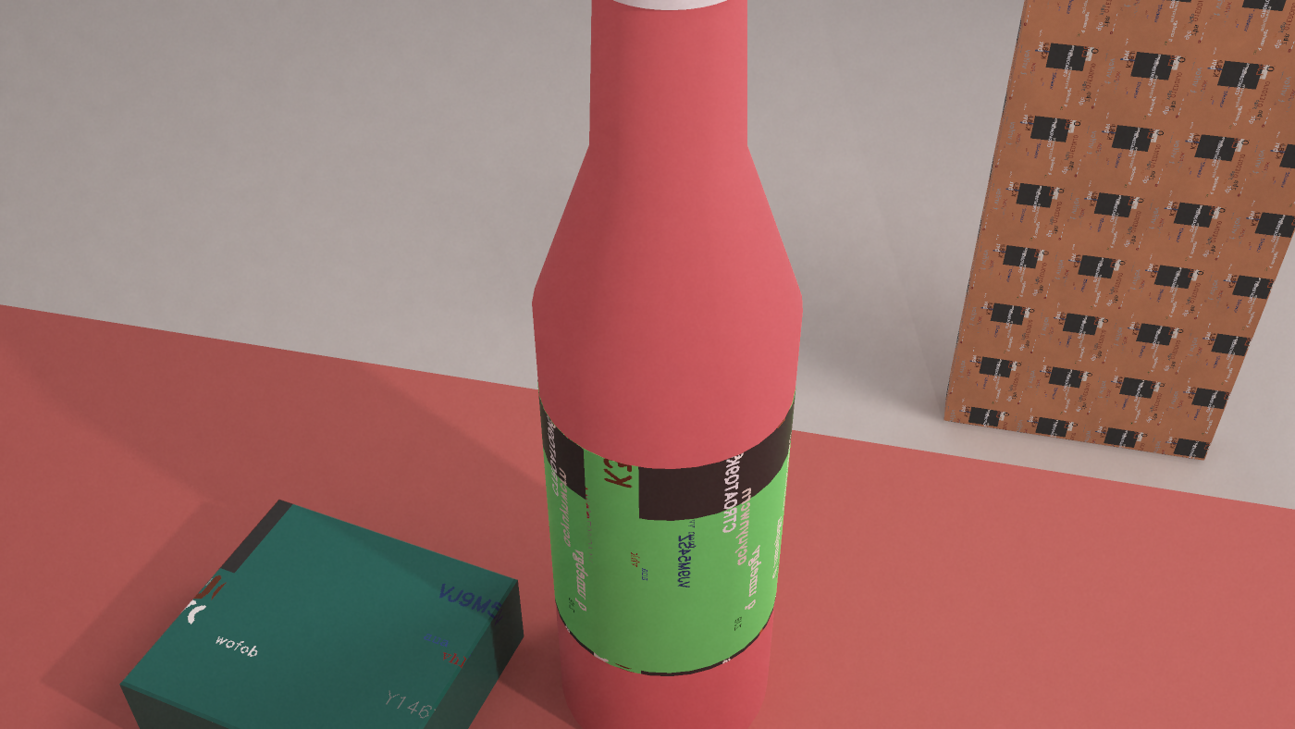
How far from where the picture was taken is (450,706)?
13.67 inches

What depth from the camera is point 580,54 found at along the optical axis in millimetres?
2485

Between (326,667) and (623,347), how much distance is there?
144mm

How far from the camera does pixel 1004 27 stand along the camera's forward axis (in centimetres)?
256.2

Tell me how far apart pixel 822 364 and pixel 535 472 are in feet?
4.56

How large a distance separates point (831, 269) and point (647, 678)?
167.3cm

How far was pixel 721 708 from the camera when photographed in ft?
1.14

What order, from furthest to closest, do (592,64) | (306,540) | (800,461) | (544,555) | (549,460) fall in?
(800,461)
(544,555)
(306,540)
(549,460)
(592,64)

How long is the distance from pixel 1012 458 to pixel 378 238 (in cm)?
101.2

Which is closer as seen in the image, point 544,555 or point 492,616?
point 492,616

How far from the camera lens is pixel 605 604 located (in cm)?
31.7

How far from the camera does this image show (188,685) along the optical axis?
34.3 centimetres

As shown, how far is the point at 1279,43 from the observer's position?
129.2 centimetres

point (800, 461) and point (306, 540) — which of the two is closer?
point (306, 540)

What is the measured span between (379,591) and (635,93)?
0.19 m

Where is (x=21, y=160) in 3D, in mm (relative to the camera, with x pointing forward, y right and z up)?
(2207, -1063, 347)

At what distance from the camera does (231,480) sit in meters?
0.44

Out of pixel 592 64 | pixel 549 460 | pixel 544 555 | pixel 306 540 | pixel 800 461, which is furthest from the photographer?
pixel 800 461

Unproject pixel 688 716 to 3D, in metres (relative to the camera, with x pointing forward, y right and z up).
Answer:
(0.343, 0.011, -0.093)

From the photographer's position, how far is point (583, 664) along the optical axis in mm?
342

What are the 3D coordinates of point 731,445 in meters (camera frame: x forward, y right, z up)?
(0.281, 0.018, -0.017)

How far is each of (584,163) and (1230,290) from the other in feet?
4.59

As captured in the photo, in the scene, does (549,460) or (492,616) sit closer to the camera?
(549,460)
